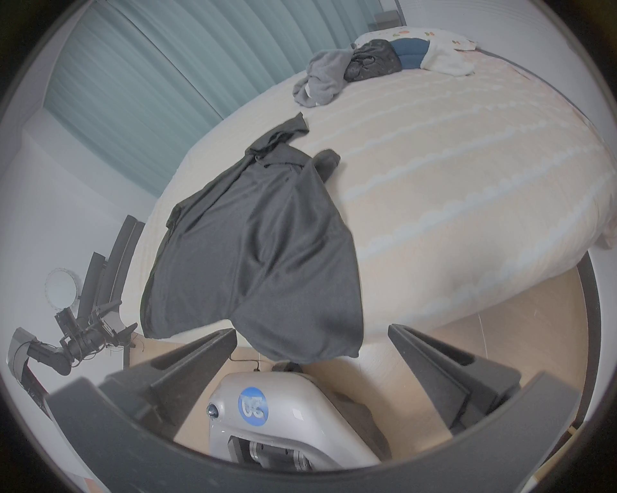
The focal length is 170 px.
> Where along the depth axis is the spot at pixel (198,121), counting from the camera?
It's 1206 mm away.
> Where along the depth axis is the spot at pixel (424,267), counting from the camera?
It's 128 mm away.
> Where along the depth axis is the spot at pixel (239,232), counting from the camera?
It's 259 mm away.
> Where along the depth axis is the spot at pixel (402,319), counting from the camera?
It's 129 mm away.
> Where along the depth axis is the spot at pixel (178,262), counting from the camera?
It's 325 mm away.
> Where along the depth axis is the spot at pixel (400,296), counting from the camera?
It's 130 mm away.
> What's the depth to the spot at pixel (353,174)?
Its depth is about 204 mm.
> Compute the norm of the vector from the spot at pixel (400,296) to the spot at pixel (424,267).
Roughly 33 mm in a straight line.
